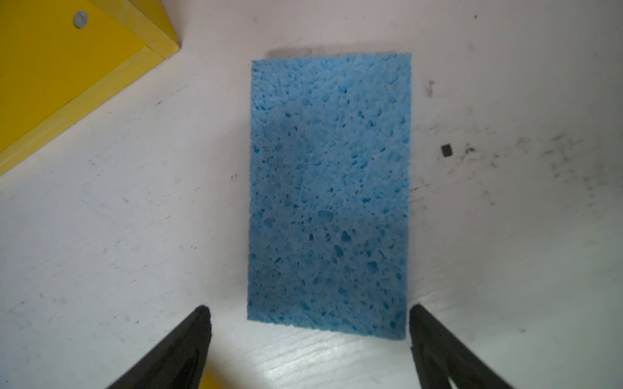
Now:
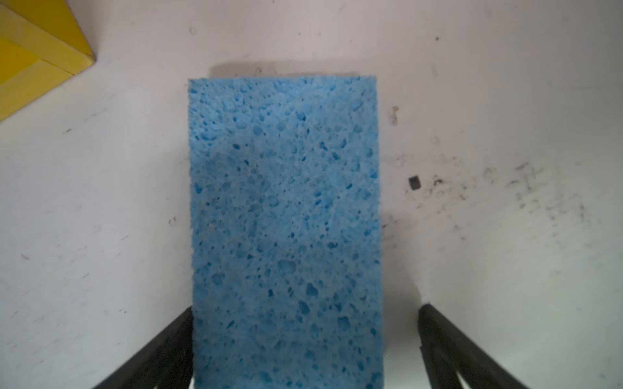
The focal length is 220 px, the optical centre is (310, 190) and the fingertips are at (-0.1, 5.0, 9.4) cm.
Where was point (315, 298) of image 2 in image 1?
[349, 244]
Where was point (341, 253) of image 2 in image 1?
[373, 207]
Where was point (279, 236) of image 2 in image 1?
[320, 190]
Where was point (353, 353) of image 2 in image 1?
[380, 293]
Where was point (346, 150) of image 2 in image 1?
[381, 118]
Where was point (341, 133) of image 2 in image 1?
[377, 103]
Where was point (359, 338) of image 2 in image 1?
[386, 281]
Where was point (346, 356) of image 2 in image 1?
[374, 295]
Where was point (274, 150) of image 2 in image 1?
[319, 118]
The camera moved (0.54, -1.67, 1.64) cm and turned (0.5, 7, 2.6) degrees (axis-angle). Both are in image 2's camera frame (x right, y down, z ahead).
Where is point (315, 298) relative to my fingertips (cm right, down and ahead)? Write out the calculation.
Match in image 1: (349, 244)
Lens distortion: small
Without the rotation = (349, 244) rotated by (-0.5, -7, -2.6) degrees = (324, 244)
Disparity in y = 244 - 298 = -54 px
Pixels from centre = 244 - 190 = 54 px
Depth = (focal length × move down - pixels from centre × move ahead) / disparity = (220 × (-1.67) - 54 × 1.64) / (-54) = (-367.4 - 88.56) / (-54) = -455.96 / (-54) = 8.4 cm
Right of the camera ≈ 0.2 cm
Down from the camera ≈ 3.9 cm
From the fingertips = (right, down, depth) - fingertips = (0.2, 3.9, 8.4) - (-0.1, 5.0, 9.4) = (0.3, -1.1, -1.0) cm
If I closed now, would that point be between the fingertips? maybe
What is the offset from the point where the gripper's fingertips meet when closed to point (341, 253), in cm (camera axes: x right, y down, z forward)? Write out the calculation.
Match in image 1: (373, 207)
Lens distortion: small
Without the rotation = (373, 207) rotated by (-0.5, -7, -2.6) degrees = (346, 206)
Disparity in y = 206 - 253 = -47 px
Pixels from centre = 206 - 190 = 16 px
Depth = (focal length × move down - pixels from centre × move ahead) / disparity = (220 × (-1.67) - 16 × 1.64) / (-47) = (-367.4 - 26.24) / (-47) = -393.64 / (-47) = 8.4 cm
Right of the camera = (x - centre x) × depth / focal length = (341 - 310) × 8.4 / 220 = 1.2 cm
Down from the camera = (y - centre y) × depth / focal length = (253 - 190) × 8.4 / 220 = 2.4 cm
From the fingertips = (right, down, depth) - fingertips = (1.2, 2.4, 8.4) - (-0.1, 5.0, 9.4) = (1.3, -2.6, -1.0) cm
If I closed now, would that point be between the fingertips? no
